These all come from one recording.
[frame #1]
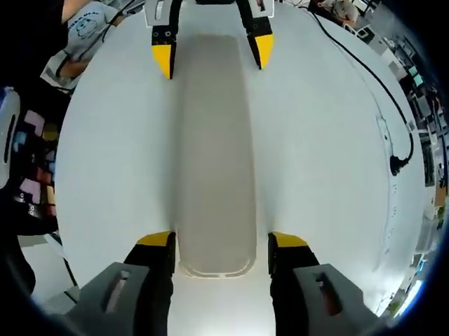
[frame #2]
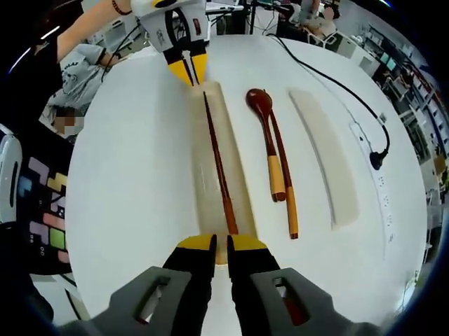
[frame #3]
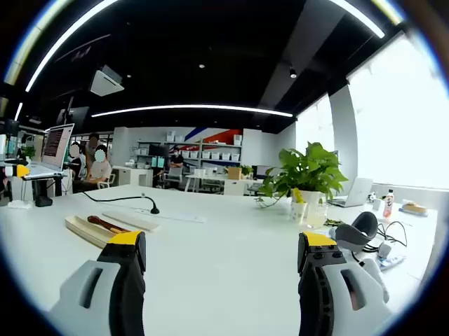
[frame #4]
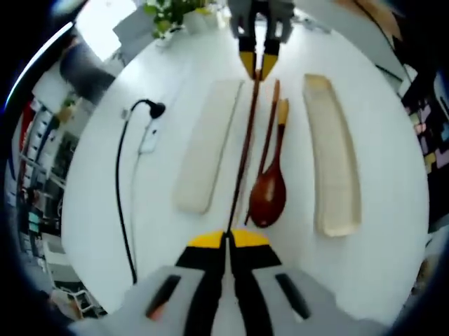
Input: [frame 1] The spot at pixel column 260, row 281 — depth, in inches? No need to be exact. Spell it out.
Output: Four inches.
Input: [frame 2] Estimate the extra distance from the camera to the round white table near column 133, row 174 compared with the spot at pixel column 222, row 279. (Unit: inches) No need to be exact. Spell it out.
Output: Two inches.
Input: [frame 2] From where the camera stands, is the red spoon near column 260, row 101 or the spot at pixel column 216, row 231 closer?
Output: The spot at pixel column 216, row 231.
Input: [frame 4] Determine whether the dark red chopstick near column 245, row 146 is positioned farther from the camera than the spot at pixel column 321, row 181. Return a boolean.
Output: True
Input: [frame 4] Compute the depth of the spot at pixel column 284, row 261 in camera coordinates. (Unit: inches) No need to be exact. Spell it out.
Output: Five inches.
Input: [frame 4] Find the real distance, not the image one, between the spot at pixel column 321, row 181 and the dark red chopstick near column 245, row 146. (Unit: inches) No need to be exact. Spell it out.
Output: Four inches.
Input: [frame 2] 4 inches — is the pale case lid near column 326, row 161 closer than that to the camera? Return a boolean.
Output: False
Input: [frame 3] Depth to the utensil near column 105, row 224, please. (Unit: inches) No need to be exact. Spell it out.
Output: Twelve inches.
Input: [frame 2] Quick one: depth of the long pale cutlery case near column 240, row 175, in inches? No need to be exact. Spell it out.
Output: Seven inches.
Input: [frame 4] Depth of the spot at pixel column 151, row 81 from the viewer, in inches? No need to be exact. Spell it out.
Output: Thirteen inches.
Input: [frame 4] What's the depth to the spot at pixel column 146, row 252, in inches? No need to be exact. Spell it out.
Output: Six inches.
